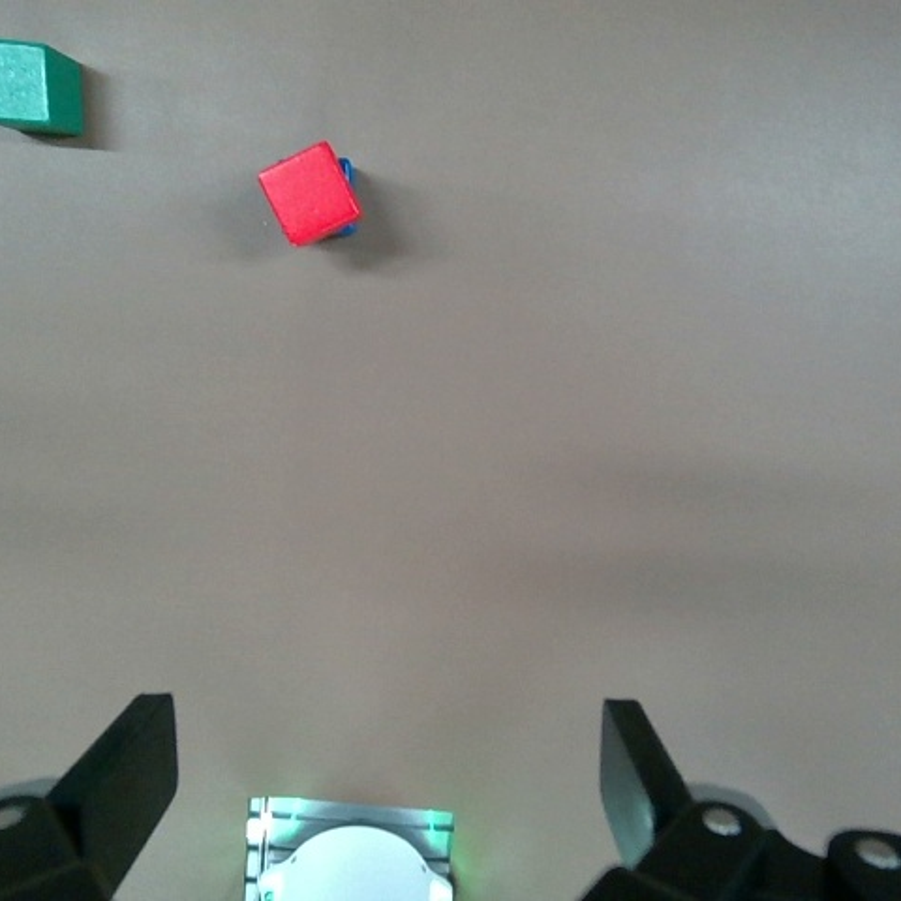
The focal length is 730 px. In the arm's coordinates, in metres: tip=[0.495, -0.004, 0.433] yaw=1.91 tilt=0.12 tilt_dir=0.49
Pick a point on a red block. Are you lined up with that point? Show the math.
Red block: at (308, 192)
Going straight down, the gripper lands at: (414, 400)
Gap right in the picture ~ -0.062 m
Gap up in the picture ~ 0.149 m
Picture right, in the arm's axes = (cos(yaw), sin(yaw)) = (cos(1.91), sin(1.91)) = (-0.333, 0.943)
Picture up, in the arm's axes = (-sin(yaw), cos(yaw)) = (-0.943, -0.333)
Move = gap right * picture right + gap up * picture up = -0.062 * (-0.333, 0.943) + 0.149 * (-0.943, -0.333) = (-0.120, -0.108) m
Goal = tip + move = (0.495, -0.004) + (-0.120, -0.108) = (0.375, -0.112) m
Length of the move = sqrt((-0.120)**2 + (-0.108)**2) = 0.161 m
Lined up (within 0.02 m)? 0.161 >= 0.02, so no
